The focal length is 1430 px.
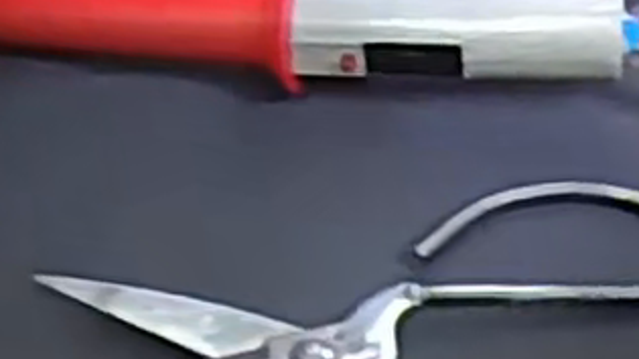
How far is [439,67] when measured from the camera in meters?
0.454

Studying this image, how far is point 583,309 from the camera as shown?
16.19 inches

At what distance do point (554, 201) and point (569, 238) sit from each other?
0.052 ft

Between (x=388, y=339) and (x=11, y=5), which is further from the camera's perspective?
(x=11, y=5)

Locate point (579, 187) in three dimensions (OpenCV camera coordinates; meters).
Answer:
(0.081, 0.003, 0.441)

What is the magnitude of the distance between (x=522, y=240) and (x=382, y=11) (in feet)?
0.292

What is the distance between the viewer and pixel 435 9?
0.456 m

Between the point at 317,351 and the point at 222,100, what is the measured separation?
114mm

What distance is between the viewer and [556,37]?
0.443 meters

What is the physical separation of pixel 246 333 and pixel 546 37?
133 mm

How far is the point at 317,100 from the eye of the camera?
0.465 metres

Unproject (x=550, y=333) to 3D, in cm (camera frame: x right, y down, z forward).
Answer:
(6.7, 4.5, 41.2)

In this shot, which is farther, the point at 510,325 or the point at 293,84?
the point at 293,84

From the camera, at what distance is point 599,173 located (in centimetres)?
44.4

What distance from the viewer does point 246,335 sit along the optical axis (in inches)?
15.74

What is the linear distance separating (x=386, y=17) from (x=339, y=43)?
18mm

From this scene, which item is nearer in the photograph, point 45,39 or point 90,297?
point 90,297

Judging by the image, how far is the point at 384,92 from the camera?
1.515ft

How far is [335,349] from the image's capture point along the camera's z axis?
0.394m

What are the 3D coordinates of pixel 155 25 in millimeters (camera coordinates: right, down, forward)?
(-53, -50, 468)

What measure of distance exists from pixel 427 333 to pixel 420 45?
0.095 m
